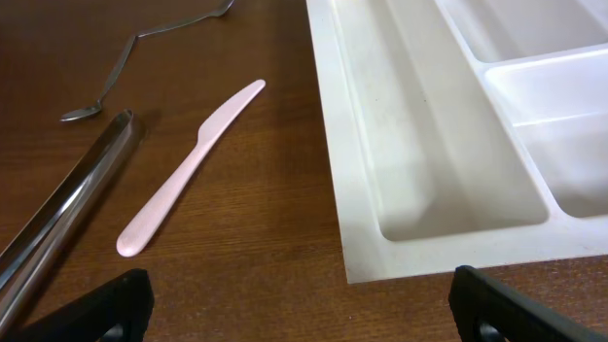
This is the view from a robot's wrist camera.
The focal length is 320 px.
Which is the closer of the two, the pink plastic knife near (191,162) or the bent spoon near (119,69)? Tell me briefly.
It's the pink plastic knife.
how far away is the pink plastic knife near (191,162) from the bent spoon near (119,69)
Use cm. Tell me briefly.
Estimated: 16.9 cm.
Relative to the surface at (409,285), how far back does the surface at (193,47) sit in cm? Tell me briefly.
Estimated 15.0 cm.
Find which of the surface at (356,223) and the surface at (3,153) lies farther from the camera. Tell me briefly.
My answer is the surface at (3,153).
Measure how far the surface at (409,285) and the surface at (193,47) are from each other. Use cm. Tell me briefly.
I get 30.1 cm.
In three-dimensional space, how far apart are the surface at (37,116) and the surface at (3,153) in cm? Tell me briefly.
About 4.5 cm.
i need the depth for the surface at (37,116)
Use cm. Tell me briefly.
It's 31.1 cm away.
Which is nearer to the camera, would you say: the surface at (413,24) or the surface at (578,168)? Tell me briefly.
The nearer one is the surface at (578,168).
